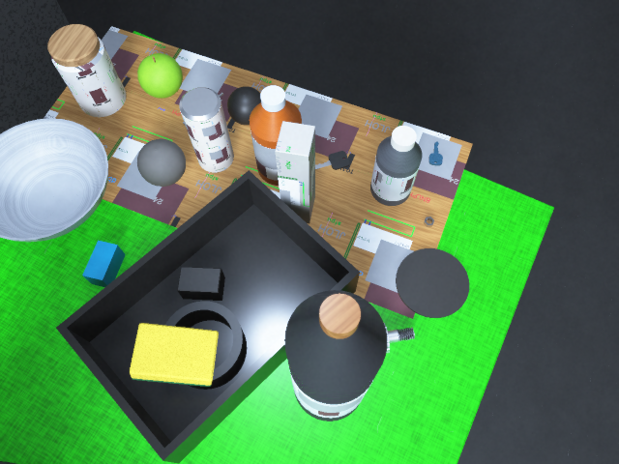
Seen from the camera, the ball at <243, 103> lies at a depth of 80 cm.
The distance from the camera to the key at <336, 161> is 81 cm.
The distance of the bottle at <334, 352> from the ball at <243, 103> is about 48 cm.
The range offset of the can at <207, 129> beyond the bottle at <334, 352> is 28 cm.
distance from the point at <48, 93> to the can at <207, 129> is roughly 54 cm
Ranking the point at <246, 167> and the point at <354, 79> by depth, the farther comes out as the point at <354, 79>.
